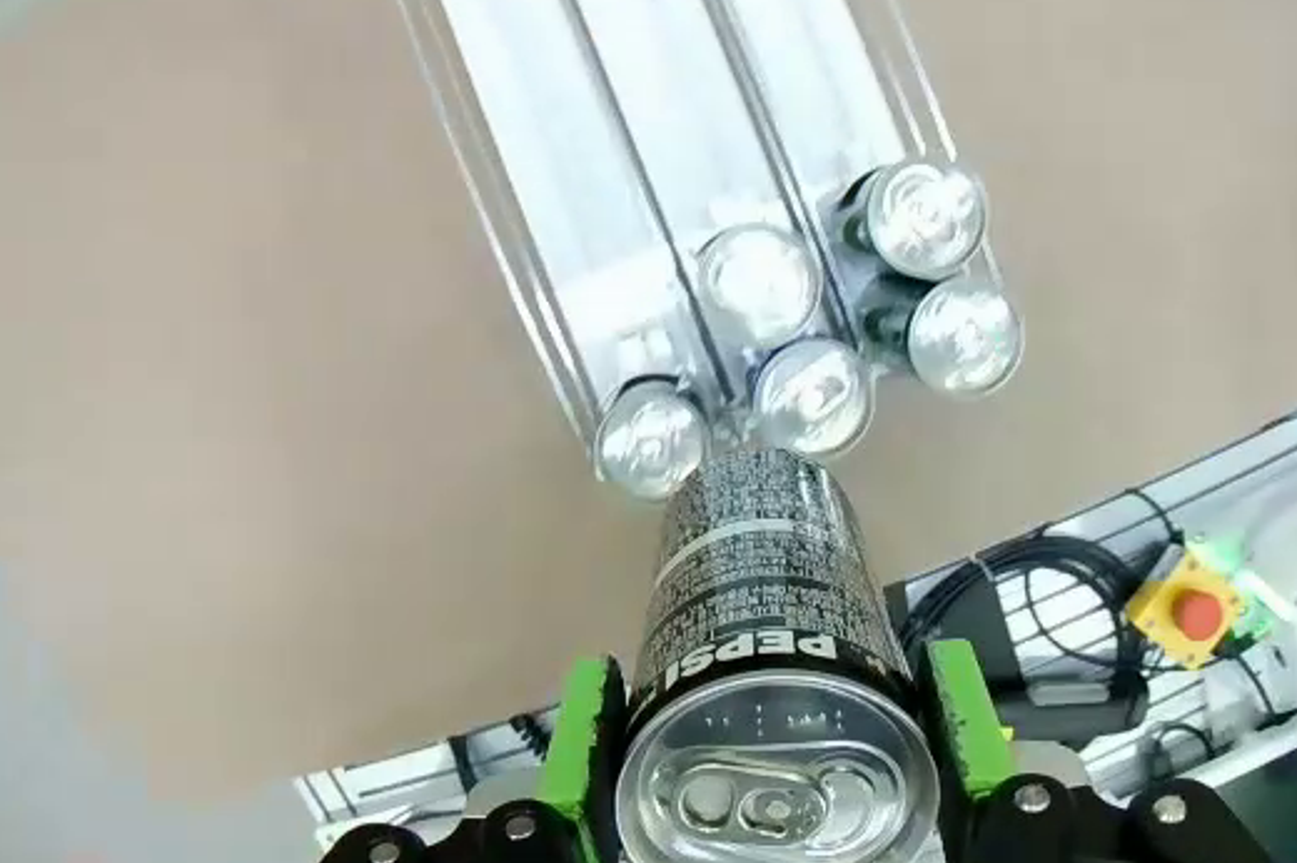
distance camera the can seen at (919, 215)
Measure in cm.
36.1 centimetres.
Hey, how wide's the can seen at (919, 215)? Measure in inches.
2.2 inches.
